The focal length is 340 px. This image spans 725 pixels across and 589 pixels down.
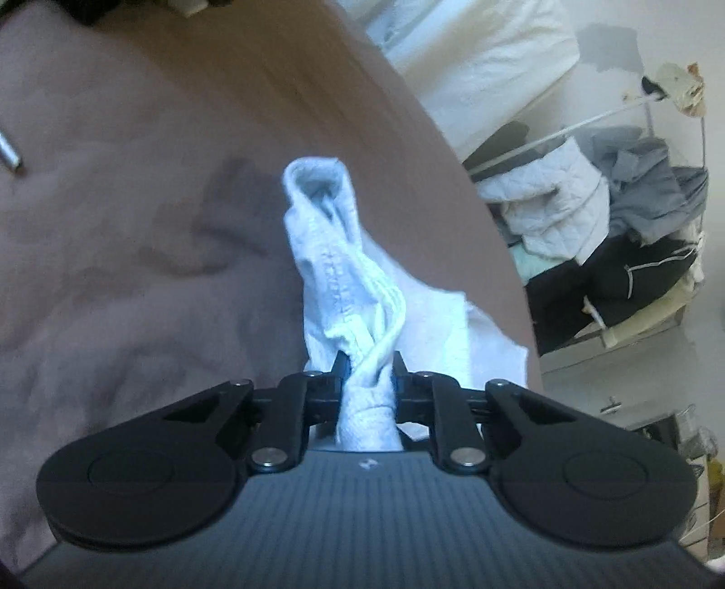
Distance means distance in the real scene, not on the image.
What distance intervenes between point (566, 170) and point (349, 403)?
1.257m

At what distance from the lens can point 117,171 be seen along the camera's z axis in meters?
0.115

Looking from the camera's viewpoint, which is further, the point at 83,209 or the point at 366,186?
the point at 366,186

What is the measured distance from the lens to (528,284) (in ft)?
4.439

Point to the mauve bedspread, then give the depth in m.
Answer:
[136, 226], 0.119 m

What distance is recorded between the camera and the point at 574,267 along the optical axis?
126.9cm

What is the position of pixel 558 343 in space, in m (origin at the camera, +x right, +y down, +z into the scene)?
(1.194, 0.350, 1.814)

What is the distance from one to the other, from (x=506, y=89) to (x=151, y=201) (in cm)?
97.2

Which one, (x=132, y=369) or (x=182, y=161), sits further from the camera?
(x=182, y=161)

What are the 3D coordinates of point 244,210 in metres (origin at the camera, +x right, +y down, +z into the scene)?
(-0.068, -0.043, 0.178)

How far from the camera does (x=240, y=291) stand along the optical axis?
159 mm

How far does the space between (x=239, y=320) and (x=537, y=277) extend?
1.433m

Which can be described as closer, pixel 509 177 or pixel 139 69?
pixel 139 69

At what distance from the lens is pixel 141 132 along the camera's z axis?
5.08 inches

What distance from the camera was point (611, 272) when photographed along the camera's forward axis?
4.120 feet

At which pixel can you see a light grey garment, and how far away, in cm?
(335,281), 14.1 cm

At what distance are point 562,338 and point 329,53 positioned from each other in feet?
6.450

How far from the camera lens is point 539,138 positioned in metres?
1.045

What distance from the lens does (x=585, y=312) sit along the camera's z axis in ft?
5.111
